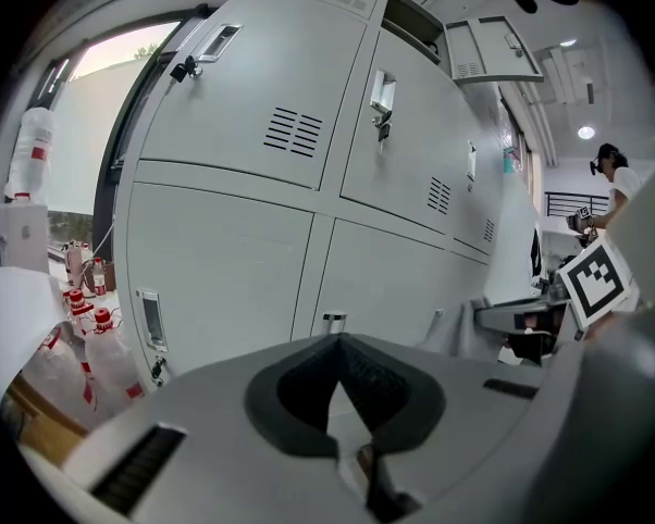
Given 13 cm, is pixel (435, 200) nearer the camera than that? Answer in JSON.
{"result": false}

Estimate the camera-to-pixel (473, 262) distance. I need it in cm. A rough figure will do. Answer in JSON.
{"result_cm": 37}

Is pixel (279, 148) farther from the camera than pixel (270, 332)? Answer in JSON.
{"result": false}

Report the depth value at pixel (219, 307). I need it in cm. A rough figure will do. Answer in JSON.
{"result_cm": 20}

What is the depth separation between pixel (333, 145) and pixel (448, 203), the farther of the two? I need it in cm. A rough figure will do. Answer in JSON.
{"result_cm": 9}

